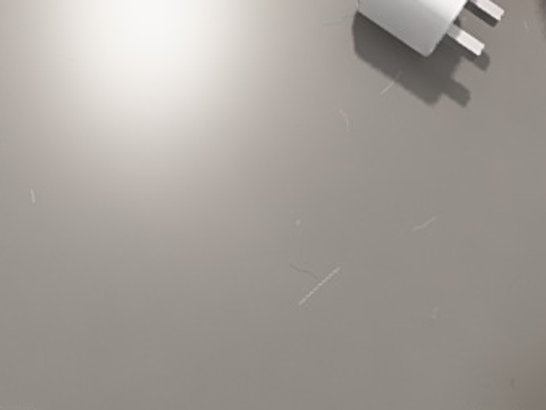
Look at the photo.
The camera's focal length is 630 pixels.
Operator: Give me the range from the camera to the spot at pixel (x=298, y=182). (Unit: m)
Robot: 0.222m
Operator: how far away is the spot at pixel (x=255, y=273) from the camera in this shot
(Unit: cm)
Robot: 20.2cm
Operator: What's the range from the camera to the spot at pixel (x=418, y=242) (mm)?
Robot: 224mm
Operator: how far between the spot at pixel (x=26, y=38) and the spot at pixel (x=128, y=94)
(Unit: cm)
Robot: 3.8cm
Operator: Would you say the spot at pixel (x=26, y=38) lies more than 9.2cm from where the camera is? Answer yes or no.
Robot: yes
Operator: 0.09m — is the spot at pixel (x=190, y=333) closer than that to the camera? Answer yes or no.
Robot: no
